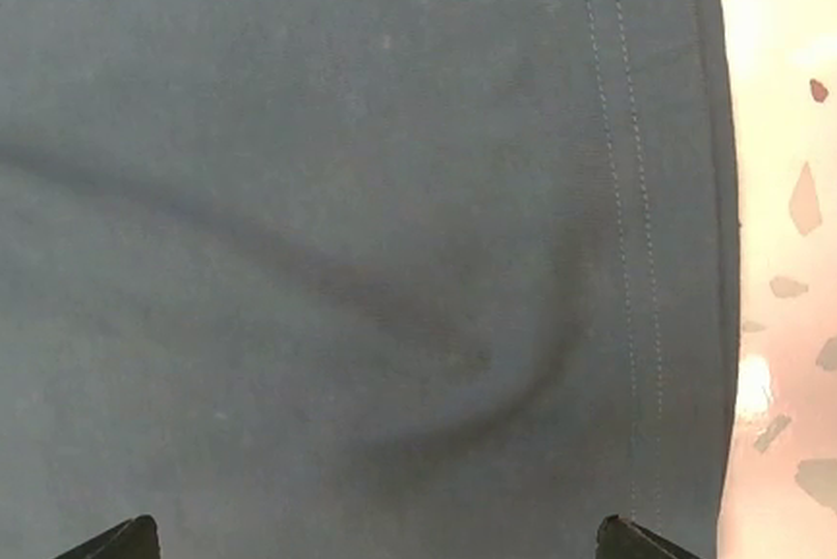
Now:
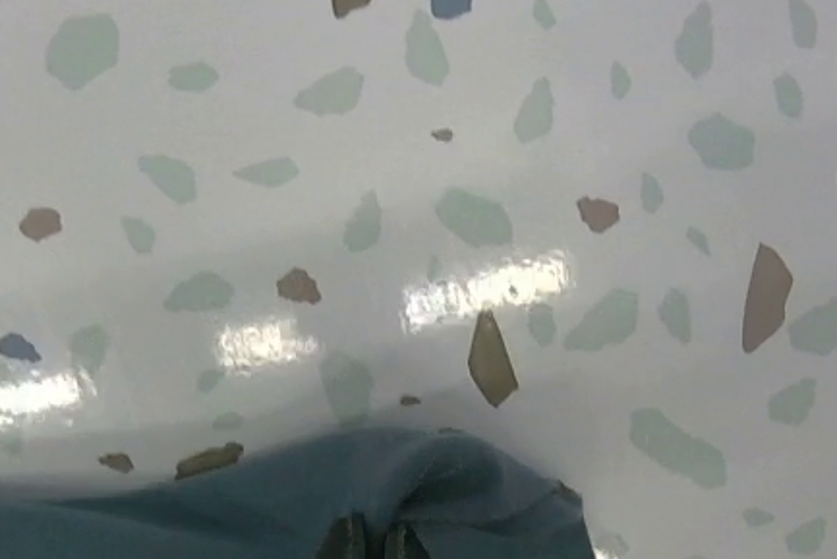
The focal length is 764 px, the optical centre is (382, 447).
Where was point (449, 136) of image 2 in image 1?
out of view
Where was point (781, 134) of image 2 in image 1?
out of view
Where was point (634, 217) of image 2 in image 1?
out of view
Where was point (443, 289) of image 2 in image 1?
out of view
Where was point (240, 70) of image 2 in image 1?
out of view
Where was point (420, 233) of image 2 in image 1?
out of view
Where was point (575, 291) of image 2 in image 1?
out of view
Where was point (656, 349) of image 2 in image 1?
out of view
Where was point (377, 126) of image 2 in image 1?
out of view
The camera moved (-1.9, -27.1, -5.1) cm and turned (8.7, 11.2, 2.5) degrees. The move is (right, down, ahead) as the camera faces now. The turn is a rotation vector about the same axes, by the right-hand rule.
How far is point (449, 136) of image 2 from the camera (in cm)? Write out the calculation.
Match in image 1: out of view, so can't triangulate
Estimated depth ≈ 18.8 cm
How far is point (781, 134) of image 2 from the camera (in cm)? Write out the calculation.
Match in image 1: out of view, so can't triangulate
Estimated depth ≈ 19.2 cm
